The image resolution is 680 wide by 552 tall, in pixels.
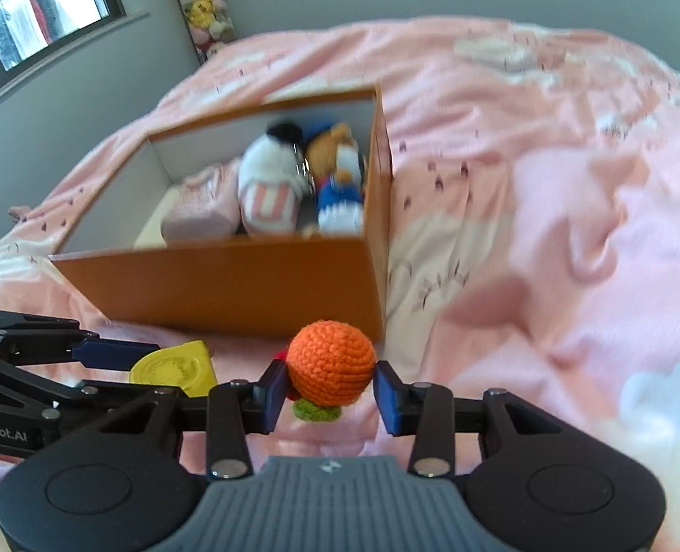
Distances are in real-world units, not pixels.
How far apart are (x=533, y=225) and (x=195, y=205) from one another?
29.8 cm

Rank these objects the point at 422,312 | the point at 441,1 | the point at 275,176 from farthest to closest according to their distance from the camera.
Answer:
the point at 441,1 > the point at 275,176 > the point at 422,312

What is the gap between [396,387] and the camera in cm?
10.6

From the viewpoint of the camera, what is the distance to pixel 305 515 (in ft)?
0.138

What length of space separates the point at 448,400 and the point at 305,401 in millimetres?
66

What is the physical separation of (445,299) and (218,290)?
0.171 meters

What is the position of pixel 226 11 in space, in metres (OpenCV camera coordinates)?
(-0.672, -1.622, 1.560)

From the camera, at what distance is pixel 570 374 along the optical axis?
0.545 feet

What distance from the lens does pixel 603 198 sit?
0.635ft

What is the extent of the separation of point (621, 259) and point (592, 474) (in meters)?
0.200

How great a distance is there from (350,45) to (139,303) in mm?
517

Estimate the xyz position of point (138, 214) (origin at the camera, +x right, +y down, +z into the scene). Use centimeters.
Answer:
(-24.3, -7.7, 36.4)

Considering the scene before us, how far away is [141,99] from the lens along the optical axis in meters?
1.428

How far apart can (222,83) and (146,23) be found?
133.7cm

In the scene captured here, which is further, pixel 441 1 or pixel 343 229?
pixel 441 1

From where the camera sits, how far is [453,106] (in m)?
0.402

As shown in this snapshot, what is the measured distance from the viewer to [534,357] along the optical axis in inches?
6.86

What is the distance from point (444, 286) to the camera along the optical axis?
271 millimetres

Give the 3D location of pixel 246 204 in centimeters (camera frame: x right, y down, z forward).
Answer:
(-8.7, -6.7, 31.0)

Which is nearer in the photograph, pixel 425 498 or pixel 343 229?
pixel 425 498

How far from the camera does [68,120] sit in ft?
3.444

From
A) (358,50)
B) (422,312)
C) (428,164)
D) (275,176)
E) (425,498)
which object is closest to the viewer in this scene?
(425,498)

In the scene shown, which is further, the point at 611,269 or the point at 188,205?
the point at 188,205
